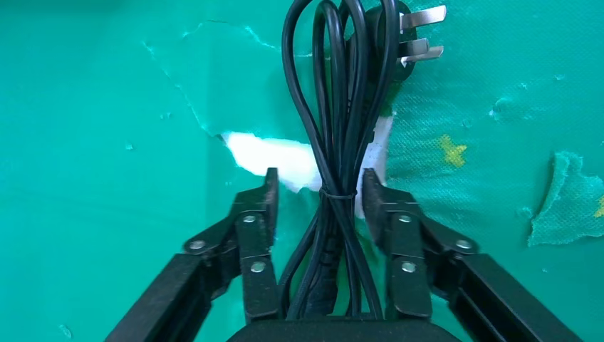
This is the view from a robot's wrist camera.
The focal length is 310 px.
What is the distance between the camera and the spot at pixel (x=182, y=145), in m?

The spot at pixel (x=182, y=145) sits about 0.219 m away.

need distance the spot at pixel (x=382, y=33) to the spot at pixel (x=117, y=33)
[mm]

Around 194 mm.

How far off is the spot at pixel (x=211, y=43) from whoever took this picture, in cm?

It's 20.2 cm away.

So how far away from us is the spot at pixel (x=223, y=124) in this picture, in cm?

It's about 20.8 cm away.

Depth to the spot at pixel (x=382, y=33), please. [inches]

5.6 in from the camera.

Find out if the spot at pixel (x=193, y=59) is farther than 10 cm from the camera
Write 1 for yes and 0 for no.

1

